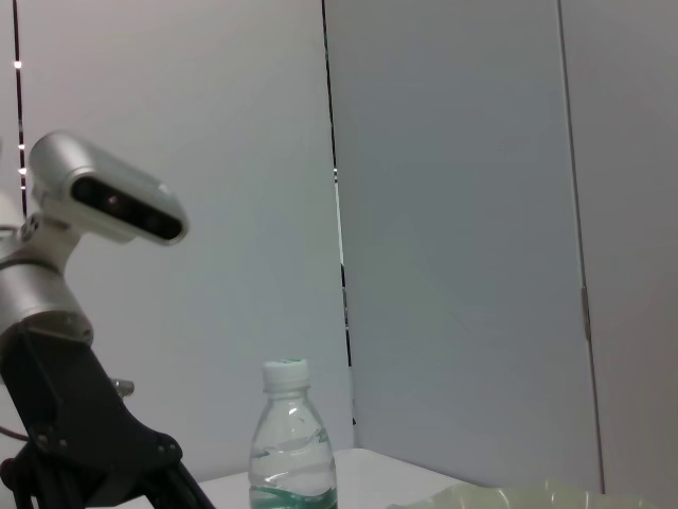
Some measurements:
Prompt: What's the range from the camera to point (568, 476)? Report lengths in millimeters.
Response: Maybe 614 millimeters.

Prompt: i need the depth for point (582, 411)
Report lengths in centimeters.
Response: 59.9 centimeters from the camera.

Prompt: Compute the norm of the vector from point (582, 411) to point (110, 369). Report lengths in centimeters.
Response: Around 52.9 centimeters, point to point.

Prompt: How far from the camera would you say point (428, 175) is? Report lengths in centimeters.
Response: Depth: 76.4 centimeters.

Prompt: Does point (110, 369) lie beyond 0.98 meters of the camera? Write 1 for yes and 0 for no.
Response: 0

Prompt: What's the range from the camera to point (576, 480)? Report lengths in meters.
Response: I'd say 0.607 meters.

